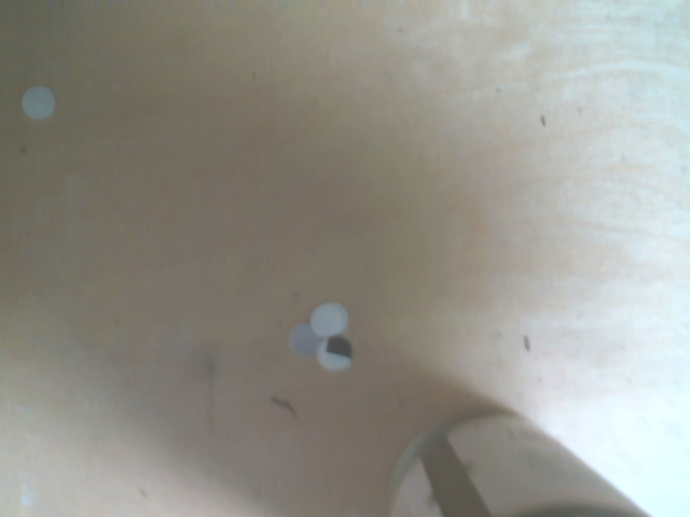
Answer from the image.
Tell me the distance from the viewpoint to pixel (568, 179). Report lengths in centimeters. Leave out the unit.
15.7
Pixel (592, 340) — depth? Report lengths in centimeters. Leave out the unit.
15.8
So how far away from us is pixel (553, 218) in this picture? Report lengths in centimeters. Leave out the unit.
15.7
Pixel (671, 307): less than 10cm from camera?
no
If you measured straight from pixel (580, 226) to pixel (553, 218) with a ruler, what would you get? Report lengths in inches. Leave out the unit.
0.3
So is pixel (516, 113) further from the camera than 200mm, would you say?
no
